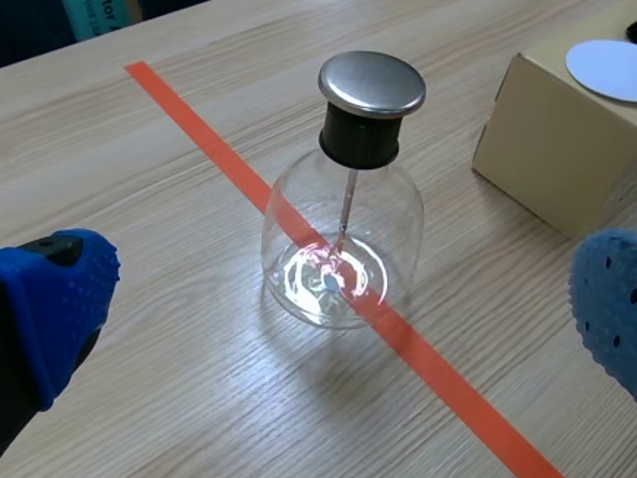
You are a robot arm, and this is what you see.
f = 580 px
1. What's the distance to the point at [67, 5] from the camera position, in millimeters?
570 millimeters.
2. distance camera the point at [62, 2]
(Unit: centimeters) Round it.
57 centimeters.
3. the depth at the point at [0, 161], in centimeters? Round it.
43 centimeters.
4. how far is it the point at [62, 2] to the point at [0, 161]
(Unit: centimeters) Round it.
23 centimeters.
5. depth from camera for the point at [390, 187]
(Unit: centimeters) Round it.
30 centimeters.
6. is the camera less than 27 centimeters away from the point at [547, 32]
Nope.
